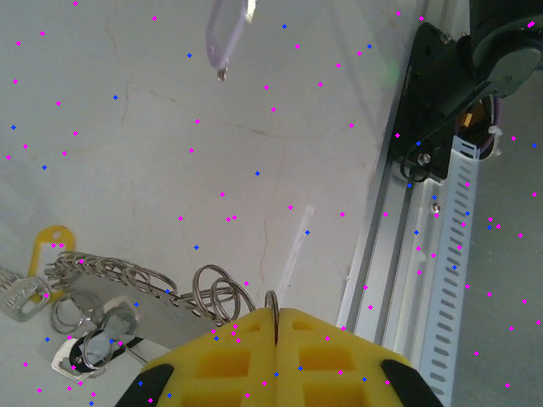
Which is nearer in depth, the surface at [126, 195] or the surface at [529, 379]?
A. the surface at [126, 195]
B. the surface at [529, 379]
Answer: A. the surface at [126, 195]
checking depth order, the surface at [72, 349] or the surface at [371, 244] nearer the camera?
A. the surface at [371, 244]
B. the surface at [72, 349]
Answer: B. the surface at [72, 349]
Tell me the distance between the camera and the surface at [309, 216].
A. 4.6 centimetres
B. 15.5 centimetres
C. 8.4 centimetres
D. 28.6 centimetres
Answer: D. 28.6 centimetres
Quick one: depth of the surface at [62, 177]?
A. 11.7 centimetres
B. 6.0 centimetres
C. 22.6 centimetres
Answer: C. 22.6 centimetres
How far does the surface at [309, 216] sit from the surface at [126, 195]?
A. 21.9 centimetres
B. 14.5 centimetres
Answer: B. 14.5 centimetres
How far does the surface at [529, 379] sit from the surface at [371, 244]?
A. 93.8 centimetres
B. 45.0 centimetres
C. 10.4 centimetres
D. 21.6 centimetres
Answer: D. 21.6 centimetres
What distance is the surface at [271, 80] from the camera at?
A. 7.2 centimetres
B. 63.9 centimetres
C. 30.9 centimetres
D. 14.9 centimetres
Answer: C. 30.9 centimetres
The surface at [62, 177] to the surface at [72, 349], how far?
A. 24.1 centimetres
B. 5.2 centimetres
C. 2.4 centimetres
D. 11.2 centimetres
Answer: D. 11.2 centimetres
